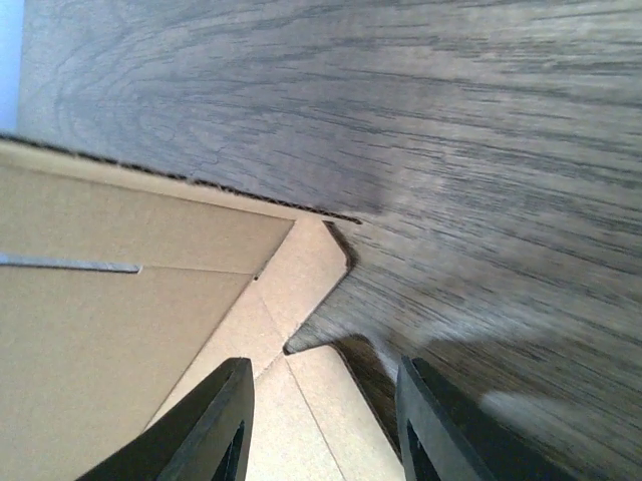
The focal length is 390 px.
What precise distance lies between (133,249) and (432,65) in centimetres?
8.7

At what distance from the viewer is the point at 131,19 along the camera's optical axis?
23.4 centimetres

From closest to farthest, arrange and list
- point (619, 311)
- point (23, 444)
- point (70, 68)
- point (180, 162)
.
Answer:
point (619, 311)
point (23, 444)
point (180, 162)
point (70, 68)

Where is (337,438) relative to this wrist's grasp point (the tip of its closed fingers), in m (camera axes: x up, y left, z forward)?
(-0.023, -0.004, 0.018)

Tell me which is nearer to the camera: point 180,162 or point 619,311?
point 619,311

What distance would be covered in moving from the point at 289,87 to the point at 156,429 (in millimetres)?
110

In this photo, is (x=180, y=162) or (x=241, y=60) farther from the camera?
(x=180, y=162)

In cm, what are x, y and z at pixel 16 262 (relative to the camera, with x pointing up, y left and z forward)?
(-0.5, 6.5, 8.3)

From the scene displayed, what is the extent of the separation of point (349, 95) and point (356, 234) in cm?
4.1

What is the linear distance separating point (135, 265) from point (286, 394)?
0.214ft

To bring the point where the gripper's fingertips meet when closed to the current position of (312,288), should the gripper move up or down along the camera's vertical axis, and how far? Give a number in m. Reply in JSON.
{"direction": "up", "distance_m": 0.020}

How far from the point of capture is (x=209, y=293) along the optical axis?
134mm

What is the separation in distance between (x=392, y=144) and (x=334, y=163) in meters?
0.021

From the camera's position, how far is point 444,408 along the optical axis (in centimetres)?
6.9

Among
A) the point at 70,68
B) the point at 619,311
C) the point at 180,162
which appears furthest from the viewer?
the point at 70,68

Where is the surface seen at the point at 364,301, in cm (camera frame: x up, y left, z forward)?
(-1.7, -1.3, 10.9)

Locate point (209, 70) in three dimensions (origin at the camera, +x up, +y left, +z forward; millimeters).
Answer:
(74, 48, 170)

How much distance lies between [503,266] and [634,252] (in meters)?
0.023

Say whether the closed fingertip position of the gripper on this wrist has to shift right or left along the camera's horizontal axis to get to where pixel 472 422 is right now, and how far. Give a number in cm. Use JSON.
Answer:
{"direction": "right", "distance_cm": 2.3}

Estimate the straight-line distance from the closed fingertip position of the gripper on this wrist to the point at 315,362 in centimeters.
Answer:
2.6

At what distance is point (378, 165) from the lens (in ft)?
0.349

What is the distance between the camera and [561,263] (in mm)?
76

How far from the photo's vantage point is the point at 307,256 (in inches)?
4.88

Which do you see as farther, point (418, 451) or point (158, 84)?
point (158, 84)

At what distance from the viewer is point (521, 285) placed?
0.081m

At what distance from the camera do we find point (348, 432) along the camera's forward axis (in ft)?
0.362

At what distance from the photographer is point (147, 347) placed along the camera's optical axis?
14.1 centimetres
